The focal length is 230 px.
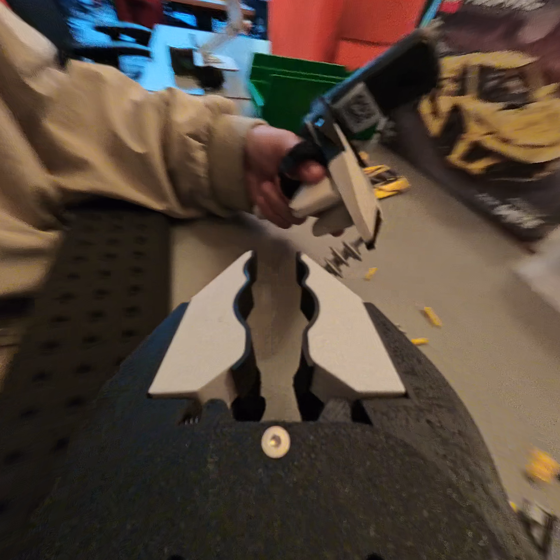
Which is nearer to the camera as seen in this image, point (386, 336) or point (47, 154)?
point (386, 336)

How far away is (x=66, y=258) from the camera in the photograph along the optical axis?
211 millimetres

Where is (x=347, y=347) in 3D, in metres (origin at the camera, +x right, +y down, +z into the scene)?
(0.022, 0.022, 0.075)

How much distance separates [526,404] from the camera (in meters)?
0.20

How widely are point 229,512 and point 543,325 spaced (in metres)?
0.38

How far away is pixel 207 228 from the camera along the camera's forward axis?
0.29m

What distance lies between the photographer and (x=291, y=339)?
214 mm

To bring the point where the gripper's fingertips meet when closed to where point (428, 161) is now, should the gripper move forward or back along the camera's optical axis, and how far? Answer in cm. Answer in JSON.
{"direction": "forward", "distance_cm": 32.4}

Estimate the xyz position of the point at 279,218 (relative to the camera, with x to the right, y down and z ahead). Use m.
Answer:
(0.000, -0.064, 0.247)

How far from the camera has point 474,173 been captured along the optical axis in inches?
16.13

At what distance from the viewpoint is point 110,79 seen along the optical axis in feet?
0.80

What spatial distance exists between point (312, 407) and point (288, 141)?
0.720ft

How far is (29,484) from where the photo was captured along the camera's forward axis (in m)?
0.12

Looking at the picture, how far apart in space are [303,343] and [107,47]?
114.7 centimetres

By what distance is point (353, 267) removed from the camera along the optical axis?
28.5cm

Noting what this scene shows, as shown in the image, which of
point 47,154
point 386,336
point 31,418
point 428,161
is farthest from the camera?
point 428,161

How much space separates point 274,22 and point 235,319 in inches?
42.77

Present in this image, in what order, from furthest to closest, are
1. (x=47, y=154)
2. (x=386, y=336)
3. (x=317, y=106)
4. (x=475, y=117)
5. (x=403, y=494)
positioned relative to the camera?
(x=475, y=117) → (x=47, y=154) → (x=317, y=106) → (x=386, y=336) → (x=403, y=494)

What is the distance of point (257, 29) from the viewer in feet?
10.16

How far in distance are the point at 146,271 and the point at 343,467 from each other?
8.72 inches

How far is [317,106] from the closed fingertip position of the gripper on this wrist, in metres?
0.13

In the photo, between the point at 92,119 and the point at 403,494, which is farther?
the point at 92,119

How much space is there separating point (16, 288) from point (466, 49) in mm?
677

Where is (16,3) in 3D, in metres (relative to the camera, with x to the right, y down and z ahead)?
(-0.757, -0.795, 0.674)

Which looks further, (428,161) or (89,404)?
(428,161)

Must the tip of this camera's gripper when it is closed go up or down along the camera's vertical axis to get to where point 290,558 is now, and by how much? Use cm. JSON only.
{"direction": "down", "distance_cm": 5.8}

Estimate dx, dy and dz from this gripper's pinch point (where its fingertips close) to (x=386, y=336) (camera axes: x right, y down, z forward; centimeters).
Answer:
(3.7, 3.4, -7.3)
